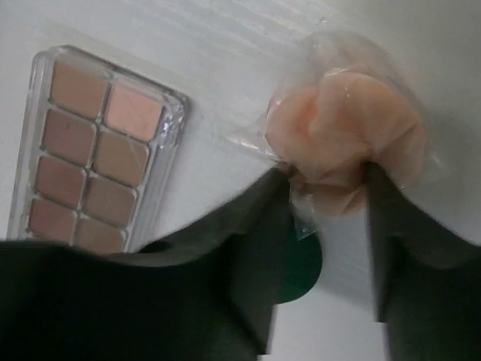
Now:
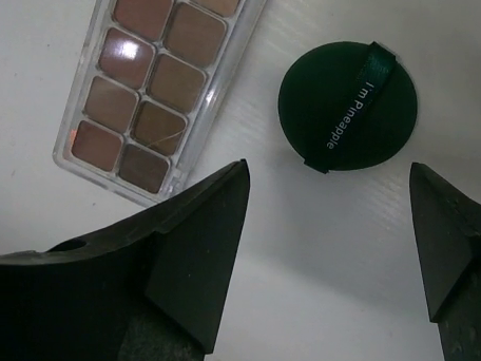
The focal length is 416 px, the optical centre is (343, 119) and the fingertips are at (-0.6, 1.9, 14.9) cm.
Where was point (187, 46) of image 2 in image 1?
[104, 212]
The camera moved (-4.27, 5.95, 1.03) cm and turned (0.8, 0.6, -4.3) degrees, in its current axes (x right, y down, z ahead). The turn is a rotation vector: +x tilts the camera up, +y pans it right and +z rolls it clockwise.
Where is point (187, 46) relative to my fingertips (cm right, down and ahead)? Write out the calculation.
Match in image 1: (104, 212)
Lens distortion: small
Corrected for the turn = (104, 212) rotated by (-0.8, -0.6, 4.3) degrees = (91, 200)
Shift in y = 200 - 46 = 154 px
Pixels from centre = 200 - 119 = 81 px
Depth = (focal length * move down - pixels from centre * move ahead) / shift = (416 * 5.95 - 81 * 1.03) / 154 = (2475.2 - 83.43) / 154 = 2391.77 / 154 = 15.5 cm
Right of the camera = (x - centre x) * depth / focal length = (187 - 343) * 15.5 / 416 = -5.8 cm
Down from the camera = (y - centre y) * depth / focal length = (46 - 119) * 15.5 / 416 = -2.7 cm
Offset = (right, down, depth) - fingertips = (-5.8, -2.7, 15.5) - (-0.6, 1.9, 14.9) = (-5.2, -4.6, 0.6) cm
Between the fingers? no
